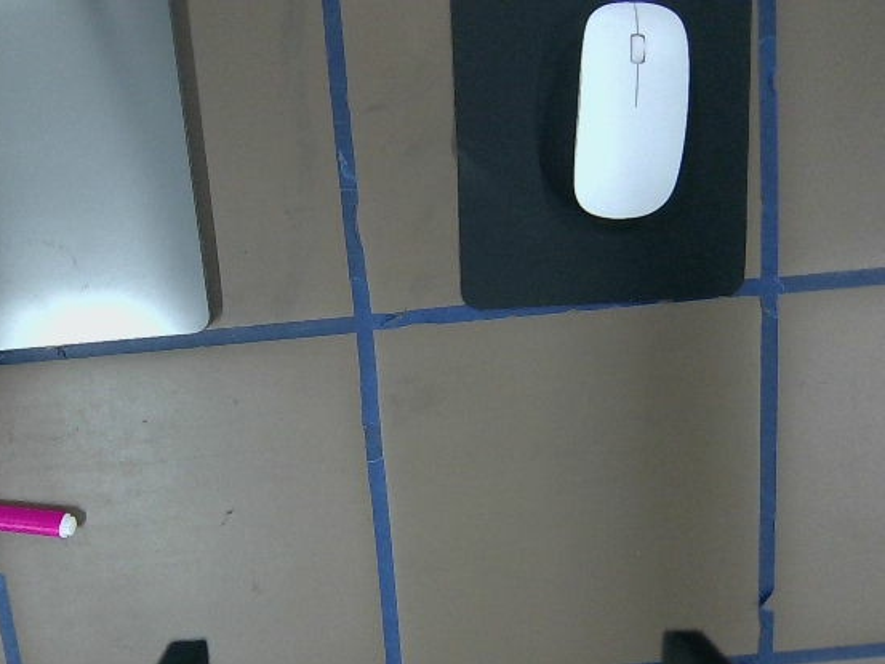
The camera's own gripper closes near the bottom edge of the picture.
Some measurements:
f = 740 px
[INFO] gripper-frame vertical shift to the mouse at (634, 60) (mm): 201 up
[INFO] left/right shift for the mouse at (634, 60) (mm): 123 to the right
